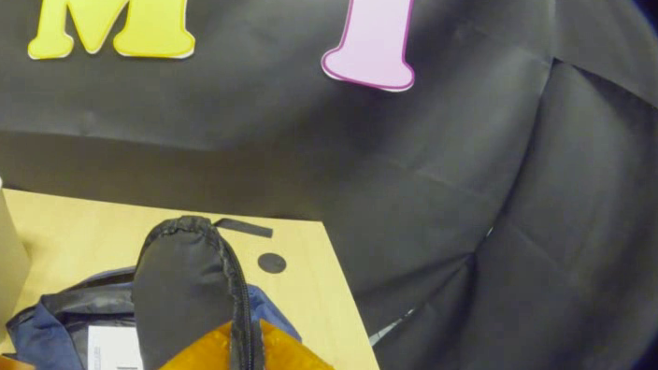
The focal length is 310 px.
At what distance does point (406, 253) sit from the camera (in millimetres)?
728

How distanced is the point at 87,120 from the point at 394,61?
1.871ft

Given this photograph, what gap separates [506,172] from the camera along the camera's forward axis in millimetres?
648

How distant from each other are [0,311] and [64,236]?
244mm

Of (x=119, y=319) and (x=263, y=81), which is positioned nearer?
(x=119, y=319)

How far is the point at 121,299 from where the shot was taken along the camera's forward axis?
319mm

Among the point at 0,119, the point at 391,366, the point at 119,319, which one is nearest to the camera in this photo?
the point at 119,319

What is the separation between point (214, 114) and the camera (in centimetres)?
49.5

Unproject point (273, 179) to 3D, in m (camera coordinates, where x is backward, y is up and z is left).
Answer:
(-0.607, 0.013, 0.109)

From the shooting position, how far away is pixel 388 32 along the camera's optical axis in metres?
0.463

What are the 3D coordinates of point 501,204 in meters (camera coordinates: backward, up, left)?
(-0.668, -0.036, -0.428)

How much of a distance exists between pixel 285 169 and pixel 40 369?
56.6 cm

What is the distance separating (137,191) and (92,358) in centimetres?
41.5

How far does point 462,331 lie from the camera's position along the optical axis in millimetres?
670

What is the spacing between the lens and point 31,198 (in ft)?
1.537

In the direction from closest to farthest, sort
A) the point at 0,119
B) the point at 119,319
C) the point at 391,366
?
1. the point at 119,319
2. the point at 0,119
3. the point at 391,366

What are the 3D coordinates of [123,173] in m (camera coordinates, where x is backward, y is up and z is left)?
(-0.518, 0.038, 0.403)

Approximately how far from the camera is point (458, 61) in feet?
1.705

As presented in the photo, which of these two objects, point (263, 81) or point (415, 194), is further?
point (415, 194)

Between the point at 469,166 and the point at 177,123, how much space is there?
0.594m

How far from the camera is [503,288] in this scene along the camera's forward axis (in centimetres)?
60.5

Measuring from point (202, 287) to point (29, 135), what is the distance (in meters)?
0.628

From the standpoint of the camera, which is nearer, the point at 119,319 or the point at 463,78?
the point at 119,319
